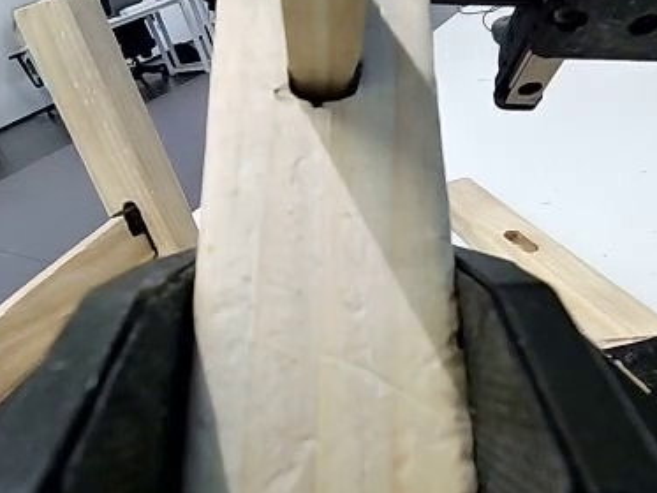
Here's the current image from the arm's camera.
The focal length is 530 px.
- depth from camera for the dark notch at x=323, y=85
Give it in inches. A rough figure will do. Just the number.
= 3
- depth from camera for the spot at x=224, y=115
Give it in inches. A rough figure will do. Just the number.
= 4
- depth from camera for the spot at x=111, y=71
Give it in inches. A rough figure will do. Just the number.
= 9
- depth from camera for the spot at x=87, y=279
Give it in inches. A rough figure will do. Just the number.
= 9
- depth from camera for the spot at x=400, y=48
Give it in inches. A rough figure will do. Just the number.
= 4
- depth from camera for the spot at x=483, y=374
Give it in inches. A rough figure will do. Just the number.
= 3
